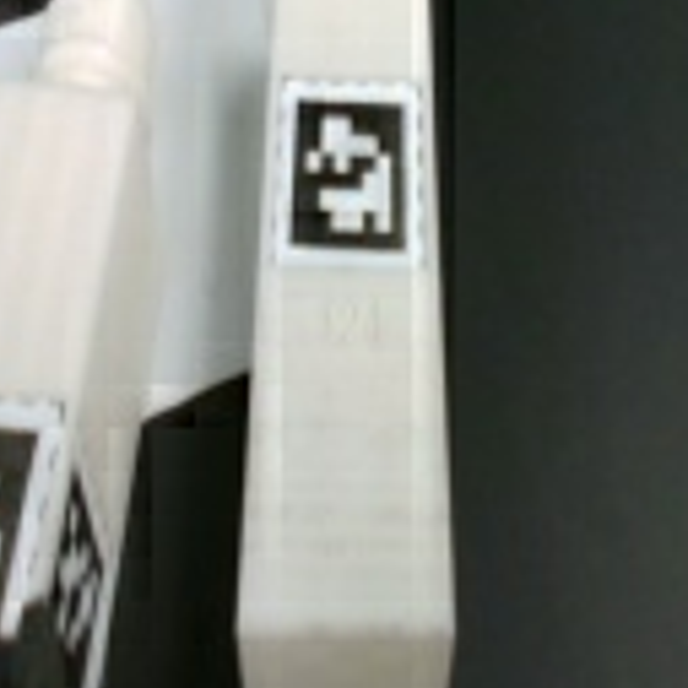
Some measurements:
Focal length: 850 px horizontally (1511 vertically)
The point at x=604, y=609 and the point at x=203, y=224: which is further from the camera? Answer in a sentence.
My answer is the point at x=203, y=224.
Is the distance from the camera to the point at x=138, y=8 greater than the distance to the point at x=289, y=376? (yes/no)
yes
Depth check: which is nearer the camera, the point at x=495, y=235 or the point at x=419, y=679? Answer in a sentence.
The point at x=419, y=679 is nearer the lens.
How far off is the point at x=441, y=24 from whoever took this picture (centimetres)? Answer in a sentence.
It's 20 centimetres away.
